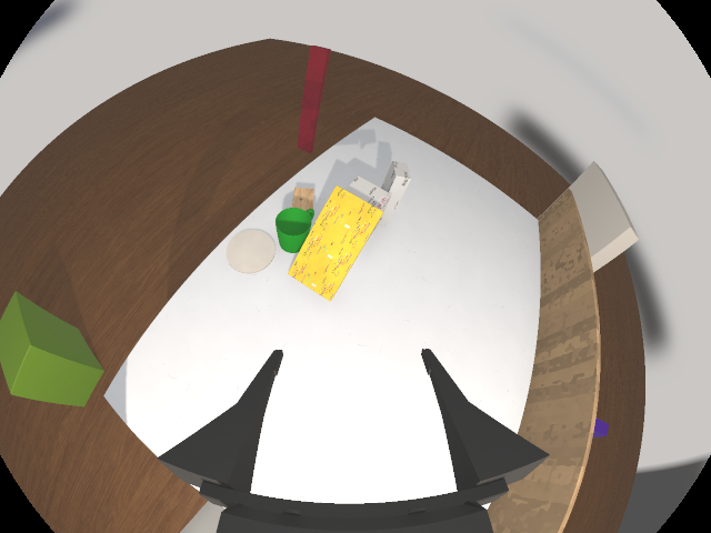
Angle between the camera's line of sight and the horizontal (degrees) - 58°
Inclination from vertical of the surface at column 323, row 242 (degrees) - 47°
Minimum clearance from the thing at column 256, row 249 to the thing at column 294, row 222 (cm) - 1.1 centimeters
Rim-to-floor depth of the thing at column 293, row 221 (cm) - 6.4 centimeters
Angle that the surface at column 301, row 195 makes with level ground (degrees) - 0°
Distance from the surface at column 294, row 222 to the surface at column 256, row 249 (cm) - 9.8 centimeters
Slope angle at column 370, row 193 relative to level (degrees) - 0°
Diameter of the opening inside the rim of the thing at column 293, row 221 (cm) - 6.8 centimeters
